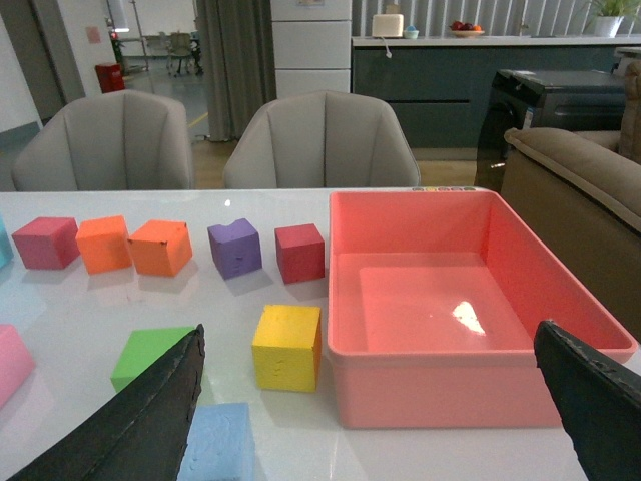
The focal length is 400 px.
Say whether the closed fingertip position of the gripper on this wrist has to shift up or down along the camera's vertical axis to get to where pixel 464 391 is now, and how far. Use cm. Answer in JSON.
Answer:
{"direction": "down", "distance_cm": 10.0}

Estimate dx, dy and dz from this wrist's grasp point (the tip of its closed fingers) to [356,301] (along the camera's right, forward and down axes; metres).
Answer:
(0.038, 0.432, 0.052)

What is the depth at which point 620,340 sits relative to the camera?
0.325 m

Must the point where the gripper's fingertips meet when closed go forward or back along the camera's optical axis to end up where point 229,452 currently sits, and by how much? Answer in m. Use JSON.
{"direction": "forward", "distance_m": 0.184}

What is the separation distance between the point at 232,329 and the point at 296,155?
2.209 ft

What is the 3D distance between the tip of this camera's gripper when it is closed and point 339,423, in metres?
0.313

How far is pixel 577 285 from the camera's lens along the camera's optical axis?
38.5 centimetres

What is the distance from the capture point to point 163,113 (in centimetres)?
103.2

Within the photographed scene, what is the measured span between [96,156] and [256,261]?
72.6cm

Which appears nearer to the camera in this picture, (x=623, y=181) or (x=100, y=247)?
(x=100, y=247)

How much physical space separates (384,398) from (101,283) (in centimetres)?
45.4

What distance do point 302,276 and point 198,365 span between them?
47.5 centimetres

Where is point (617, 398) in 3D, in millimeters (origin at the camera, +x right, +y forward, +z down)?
(55, 74, 29)

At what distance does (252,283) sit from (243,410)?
27.6cm

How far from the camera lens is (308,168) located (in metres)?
1.083

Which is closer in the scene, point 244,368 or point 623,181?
point 244,368

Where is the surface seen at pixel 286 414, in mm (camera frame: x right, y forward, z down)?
(-33, 386, 164)

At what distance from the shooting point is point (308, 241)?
0.553 m

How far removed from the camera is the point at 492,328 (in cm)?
48.0

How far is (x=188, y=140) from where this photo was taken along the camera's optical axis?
103.7 cm

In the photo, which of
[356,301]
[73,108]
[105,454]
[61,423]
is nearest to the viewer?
[105,454]

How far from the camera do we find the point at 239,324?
19.70 inches

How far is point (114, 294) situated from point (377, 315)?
0.365 metres

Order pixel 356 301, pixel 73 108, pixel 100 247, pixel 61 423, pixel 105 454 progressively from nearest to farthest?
1. pixel 105 454
2. pixel 61 423
3. pixel 356 301
4. pixel 100 247
5. pixel 73 108

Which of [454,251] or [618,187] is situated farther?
[618,187]

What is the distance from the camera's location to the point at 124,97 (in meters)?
1.058

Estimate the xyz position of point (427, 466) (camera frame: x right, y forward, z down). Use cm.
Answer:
(9.1, 33.9, 19.0)
